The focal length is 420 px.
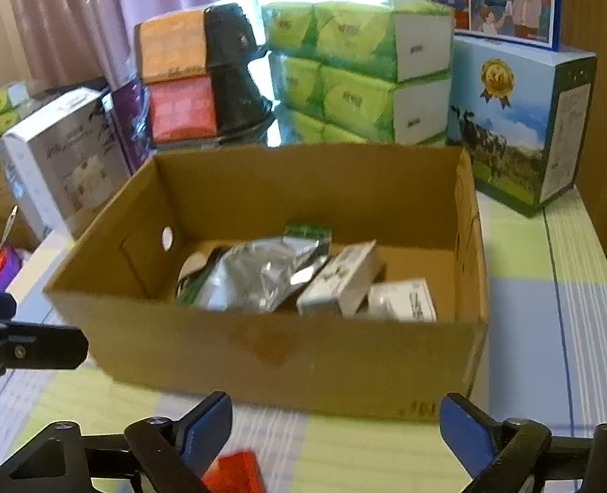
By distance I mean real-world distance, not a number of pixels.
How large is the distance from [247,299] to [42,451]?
0.987 ft

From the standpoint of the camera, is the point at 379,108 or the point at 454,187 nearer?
the point at 454,187

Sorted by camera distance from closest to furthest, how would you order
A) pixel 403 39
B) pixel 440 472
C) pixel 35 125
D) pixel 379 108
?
pixel 440 472 → pixel 403 39 → pixel 379 108 → pixel 35 125

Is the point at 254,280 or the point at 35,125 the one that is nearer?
the point at 254,280

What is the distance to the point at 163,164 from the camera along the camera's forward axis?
18.09 inches

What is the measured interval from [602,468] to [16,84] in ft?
5.386

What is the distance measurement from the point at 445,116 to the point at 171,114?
364mm

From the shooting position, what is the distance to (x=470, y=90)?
468 millimetres

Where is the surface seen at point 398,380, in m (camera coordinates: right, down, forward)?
(0.063, 0.089, 0.270)

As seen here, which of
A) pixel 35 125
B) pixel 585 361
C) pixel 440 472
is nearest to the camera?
pixel 440 472

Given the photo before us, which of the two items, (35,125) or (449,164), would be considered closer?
(449,164)

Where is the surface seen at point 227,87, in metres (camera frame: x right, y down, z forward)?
(-0.104, -0.215, 0.544)

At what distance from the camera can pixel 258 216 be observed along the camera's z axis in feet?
1.596

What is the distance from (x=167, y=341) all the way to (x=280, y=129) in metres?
0.447

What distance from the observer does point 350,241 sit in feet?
1.572

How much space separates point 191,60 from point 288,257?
0.310 meters

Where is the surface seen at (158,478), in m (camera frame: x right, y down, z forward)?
(-0.027, 0.041, 0.066)

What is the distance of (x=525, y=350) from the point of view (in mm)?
344

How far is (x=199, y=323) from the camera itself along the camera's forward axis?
0.895 ft

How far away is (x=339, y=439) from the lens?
0.313 meters

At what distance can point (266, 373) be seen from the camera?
0.300 metres

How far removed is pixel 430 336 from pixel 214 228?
340mm

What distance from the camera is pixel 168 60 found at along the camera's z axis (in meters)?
0.518
